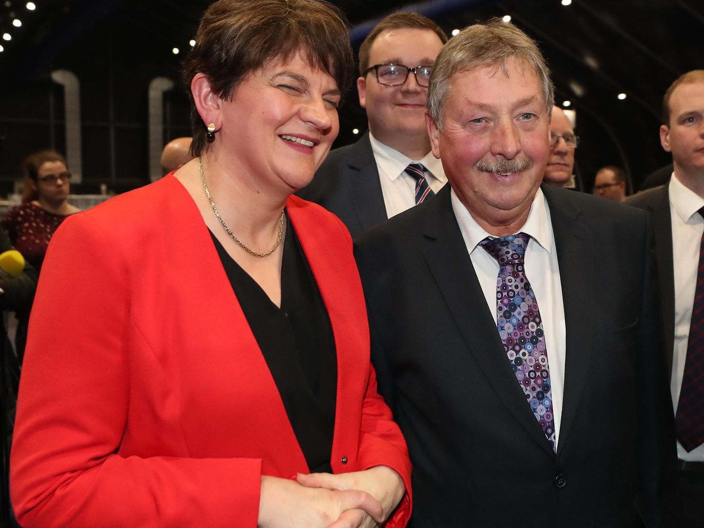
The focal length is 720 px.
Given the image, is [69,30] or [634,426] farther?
[69,30]

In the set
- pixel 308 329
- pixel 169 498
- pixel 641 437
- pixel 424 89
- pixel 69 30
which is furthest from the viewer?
pixel 69 30

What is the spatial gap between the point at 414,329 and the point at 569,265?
1.43 feet

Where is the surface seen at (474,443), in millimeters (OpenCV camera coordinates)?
(288, 423, 1676)

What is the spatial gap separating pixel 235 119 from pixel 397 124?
1481 mm

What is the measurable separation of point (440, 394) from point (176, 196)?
759 mm

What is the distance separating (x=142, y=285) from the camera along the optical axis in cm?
137

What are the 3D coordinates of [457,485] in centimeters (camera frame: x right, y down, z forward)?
(25, 53, 170)

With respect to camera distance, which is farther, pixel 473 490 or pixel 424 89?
pixel 424 89

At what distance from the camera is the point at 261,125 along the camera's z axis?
4.89 feet

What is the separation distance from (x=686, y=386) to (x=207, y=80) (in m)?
2.15

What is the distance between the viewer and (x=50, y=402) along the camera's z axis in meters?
1.30

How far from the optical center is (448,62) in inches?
74.3

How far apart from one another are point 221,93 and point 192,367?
0.57 meters

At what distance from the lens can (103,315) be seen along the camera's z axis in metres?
1.33

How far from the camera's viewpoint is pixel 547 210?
195 cm

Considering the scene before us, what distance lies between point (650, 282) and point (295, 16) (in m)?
1.14

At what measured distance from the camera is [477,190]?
1825mm

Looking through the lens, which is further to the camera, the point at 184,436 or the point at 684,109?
the point at 684,109

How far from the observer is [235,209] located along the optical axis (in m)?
1.56

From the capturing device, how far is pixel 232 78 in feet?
4.90

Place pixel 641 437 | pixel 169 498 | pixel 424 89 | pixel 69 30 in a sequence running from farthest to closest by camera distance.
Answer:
1. pixel 69 30
2. pixel 424 89
3. pixel 641 437
4. pixel 169 498

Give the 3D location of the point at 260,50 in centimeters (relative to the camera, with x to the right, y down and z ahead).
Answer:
(-18, -43, 147)
